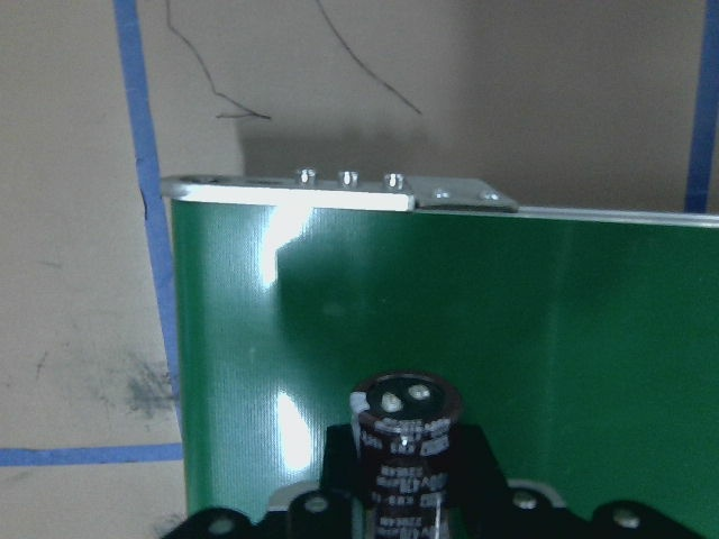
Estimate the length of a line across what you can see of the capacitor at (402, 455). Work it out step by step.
Real size ≈ 2.4 cm
Opposite edges: (358, 455), (451, 455)
Size in the image = 451 - 358 = 93 px
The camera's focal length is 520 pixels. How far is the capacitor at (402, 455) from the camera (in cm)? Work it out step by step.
Depth = focal length × real size / size in the image = 520 × 2.4 / 93 = 13.4 cm
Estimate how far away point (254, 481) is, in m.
0.190
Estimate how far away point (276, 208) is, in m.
0.163
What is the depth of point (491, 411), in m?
0.182
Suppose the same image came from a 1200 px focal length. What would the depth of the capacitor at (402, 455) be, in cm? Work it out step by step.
Depth = focal length × real size / size in the image = 1200 × 2.4 / 93 = 31.0 cm
